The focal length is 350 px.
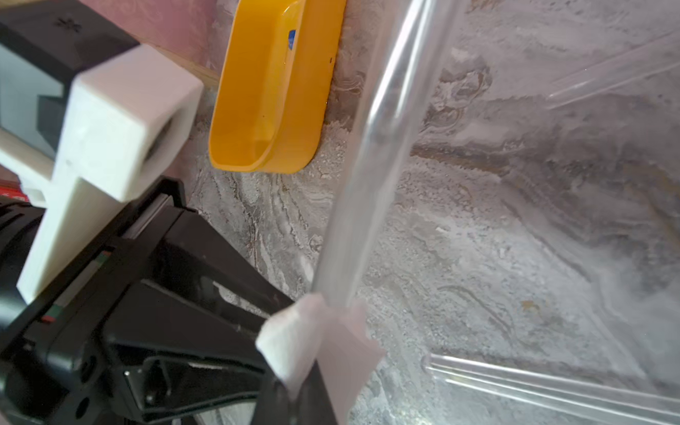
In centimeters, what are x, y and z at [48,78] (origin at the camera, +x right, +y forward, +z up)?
(-6.8, 6.9, 2.9)

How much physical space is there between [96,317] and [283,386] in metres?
0.071

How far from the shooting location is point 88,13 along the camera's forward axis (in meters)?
0.084

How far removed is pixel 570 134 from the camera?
22.1 cm

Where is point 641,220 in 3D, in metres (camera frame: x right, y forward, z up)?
(0.146, 0.197, -0.002)

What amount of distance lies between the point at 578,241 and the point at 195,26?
776 millimetres

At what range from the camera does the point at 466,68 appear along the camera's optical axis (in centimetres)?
26.9

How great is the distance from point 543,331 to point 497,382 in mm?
39

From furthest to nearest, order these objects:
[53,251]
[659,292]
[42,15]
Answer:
1. [659,292]
2. [53,251]
3. [42,15]

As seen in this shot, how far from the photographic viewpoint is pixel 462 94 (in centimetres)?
26.9

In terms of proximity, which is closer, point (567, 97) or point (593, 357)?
point (593, 357)

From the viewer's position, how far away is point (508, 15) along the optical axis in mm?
254

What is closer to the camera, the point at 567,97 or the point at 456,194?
the point at 567,97

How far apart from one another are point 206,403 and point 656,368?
20.2cm

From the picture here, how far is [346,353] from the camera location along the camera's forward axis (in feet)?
0.323

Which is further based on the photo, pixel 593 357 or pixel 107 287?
pixel 593 357

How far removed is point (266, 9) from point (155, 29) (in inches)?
14.45

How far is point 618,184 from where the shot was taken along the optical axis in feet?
0.669

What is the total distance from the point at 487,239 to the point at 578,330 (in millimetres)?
62

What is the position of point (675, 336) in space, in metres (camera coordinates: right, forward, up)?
(0.147, 0.185, -0.050)

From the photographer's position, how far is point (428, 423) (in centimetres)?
25.4

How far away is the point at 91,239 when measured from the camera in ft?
0.403

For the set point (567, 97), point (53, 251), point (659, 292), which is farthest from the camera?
point (567, 97)
